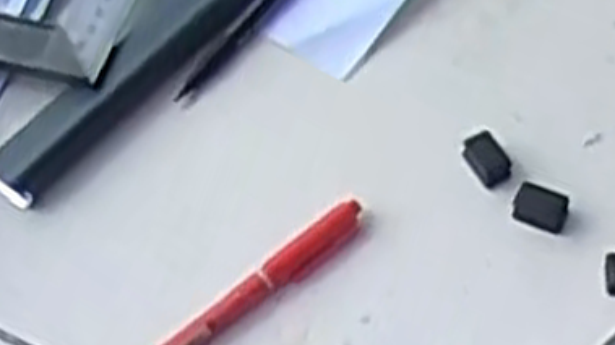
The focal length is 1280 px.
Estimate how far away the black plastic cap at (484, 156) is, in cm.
56.5
